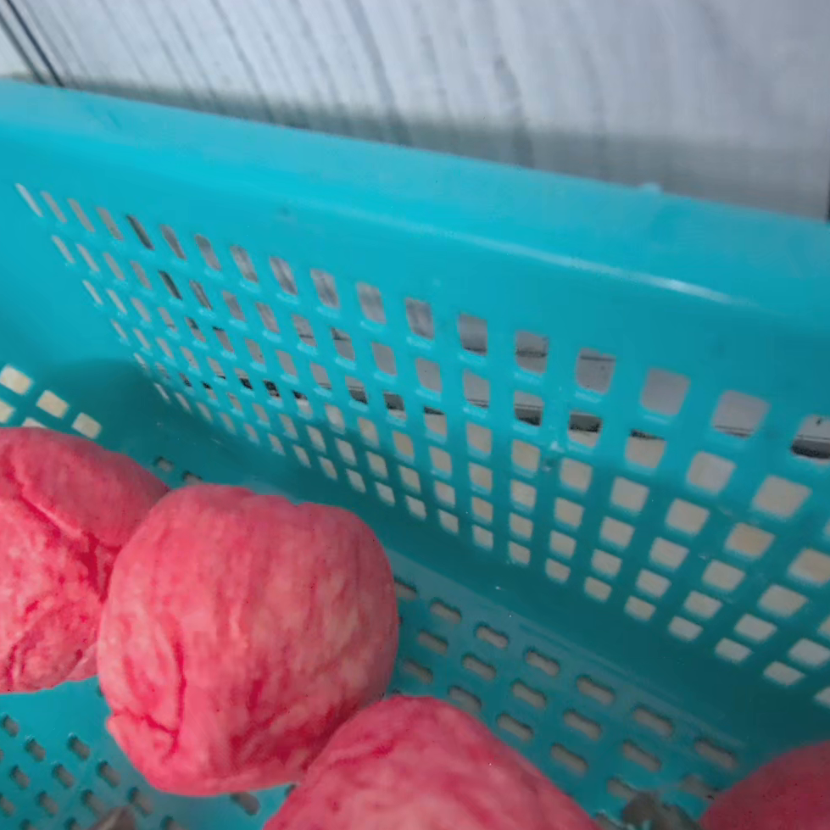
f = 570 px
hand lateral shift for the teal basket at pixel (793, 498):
Right 7.0 cm.
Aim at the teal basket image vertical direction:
Up.
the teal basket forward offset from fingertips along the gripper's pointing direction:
2.8 cm.
